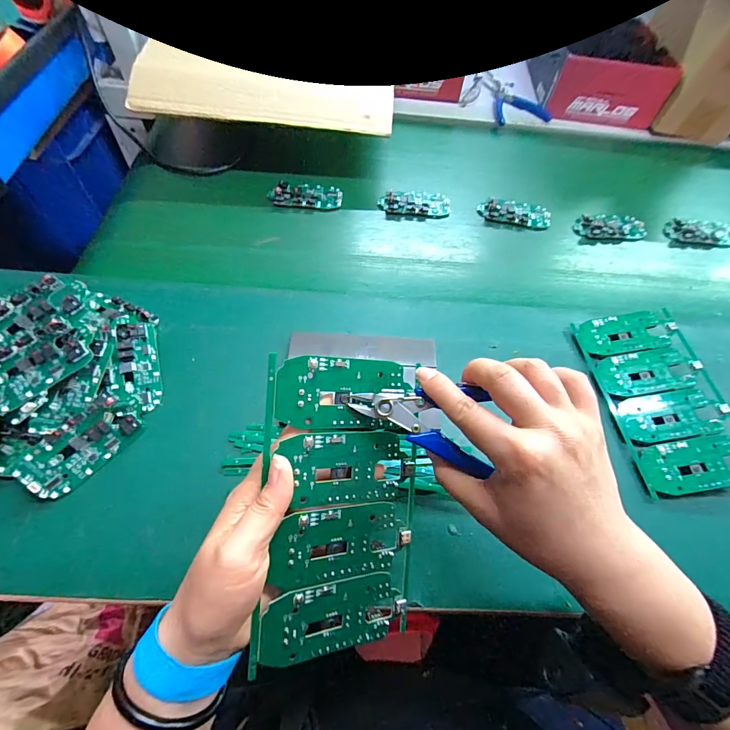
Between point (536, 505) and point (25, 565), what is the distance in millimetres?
362

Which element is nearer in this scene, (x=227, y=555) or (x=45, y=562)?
(x=227, y=555)

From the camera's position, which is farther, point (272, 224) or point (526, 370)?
point (272, 224)

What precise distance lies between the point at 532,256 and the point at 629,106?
1.193 ft

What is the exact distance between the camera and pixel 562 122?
2.091 feet

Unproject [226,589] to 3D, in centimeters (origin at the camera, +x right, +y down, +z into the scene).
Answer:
(-7.0, 11.3, 19.1)

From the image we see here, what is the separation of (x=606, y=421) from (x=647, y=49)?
25.46 inches

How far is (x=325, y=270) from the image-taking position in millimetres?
454

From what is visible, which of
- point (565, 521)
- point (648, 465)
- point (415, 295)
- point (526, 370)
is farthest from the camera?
point (415, 295)

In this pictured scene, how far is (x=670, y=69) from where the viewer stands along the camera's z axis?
0.565m

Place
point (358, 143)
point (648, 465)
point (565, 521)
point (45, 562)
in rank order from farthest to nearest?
point (358, 143), point (648, 465), point (45, 562), point (565, 521)

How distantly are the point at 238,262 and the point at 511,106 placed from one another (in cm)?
54.4

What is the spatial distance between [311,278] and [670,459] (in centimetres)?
40.5

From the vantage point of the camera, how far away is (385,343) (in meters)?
0.395

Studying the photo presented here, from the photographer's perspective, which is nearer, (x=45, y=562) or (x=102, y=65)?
(x=45, y=562)

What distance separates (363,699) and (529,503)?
0.913ft

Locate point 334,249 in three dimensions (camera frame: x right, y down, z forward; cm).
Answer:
(-3.8, -14.4, 47.4)

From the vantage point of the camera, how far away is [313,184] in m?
0.523

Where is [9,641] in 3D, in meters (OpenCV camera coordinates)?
(-0.362, 0.281, 0.386)

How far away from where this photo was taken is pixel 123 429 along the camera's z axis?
332mm

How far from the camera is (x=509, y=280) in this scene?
0.476 m

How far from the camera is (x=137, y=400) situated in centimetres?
33.9

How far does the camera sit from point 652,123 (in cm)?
61.1
